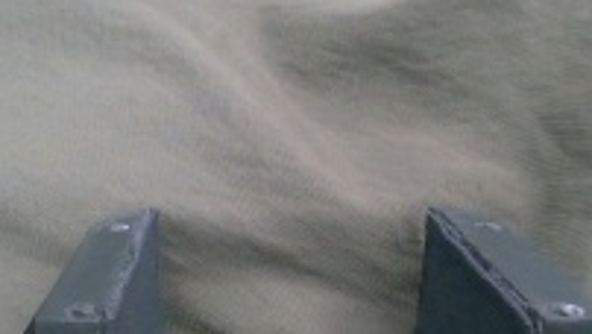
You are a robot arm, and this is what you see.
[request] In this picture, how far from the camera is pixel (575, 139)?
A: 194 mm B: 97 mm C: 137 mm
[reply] C
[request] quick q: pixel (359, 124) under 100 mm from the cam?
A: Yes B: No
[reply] B
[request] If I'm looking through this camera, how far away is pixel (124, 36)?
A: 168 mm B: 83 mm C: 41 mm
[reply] A
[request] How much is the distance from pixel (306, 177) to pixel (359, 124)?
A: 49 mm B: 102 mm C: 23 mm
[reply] C
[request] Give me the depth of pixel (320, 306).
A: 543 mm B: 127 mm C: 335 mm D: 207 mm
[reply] B
